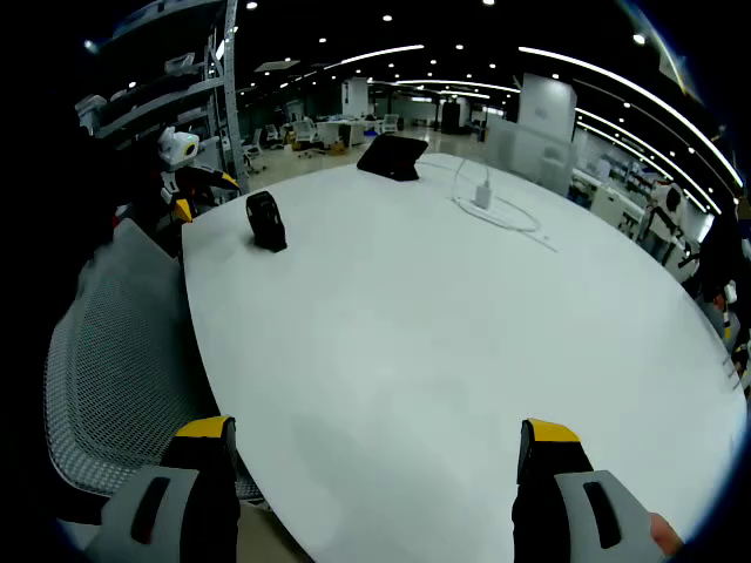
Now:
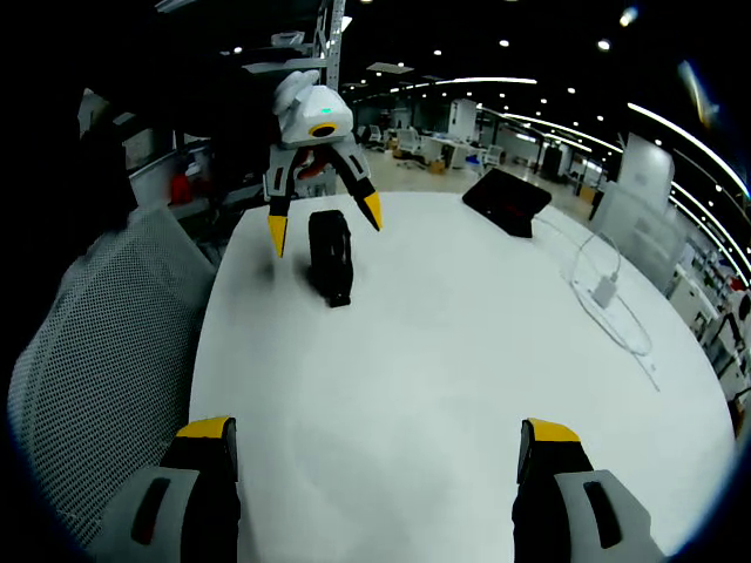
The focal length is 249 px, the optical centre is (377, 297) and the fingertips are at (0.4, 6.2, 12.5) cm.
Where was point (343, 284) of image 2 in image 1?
[279, 237]
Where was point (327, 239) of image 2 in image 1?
[262, 208]
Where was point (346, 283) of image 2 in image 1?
[284, 234]
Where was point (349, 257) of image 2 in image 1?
[279, 217]
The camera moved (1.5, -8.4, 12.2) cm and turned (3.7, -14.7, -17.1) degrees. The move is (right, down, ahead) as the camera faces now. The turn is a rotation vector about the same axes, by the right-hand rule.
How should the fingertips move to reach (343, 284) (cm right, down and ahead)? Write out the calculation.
Same point in image 1: (279, 237)
Lens distortion: too large to triangulate
Estimated depth ≈ 27.2 cm
Right of the camera = (x − centre x) × depth / focal length = (343 − 377) × 27.2 / 249 = -3.7 cm
Down from the camera = (y − centre y) × depth / focal length = (284 − 297) × 27.2 / 249 = -1.4 cm
Offset = (right, down, depth) − fingertips = (-3.7, -1.4, 27.2) − (0.4, 6.2, 12.5) = (-4.1, -7.6, 14.7) cm
Between the fingers? no
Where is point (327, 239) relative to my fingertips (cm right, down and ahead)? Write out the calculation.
Same point in image 1: (262, 208)
Lens distortion: too large to triangulate
Estimated depth ≈ 26.1 cm
Right of the camera ≈ -5.3 cm
Down from the camera ≈ -6.3 cm
Offset = (right, down, depth) − fingertips = (-5.3, -6.3, 26.1) − (0.4, 6.2, 12.5) = (-5.7, -12.5, 13.6) cm
Between the fingers? no
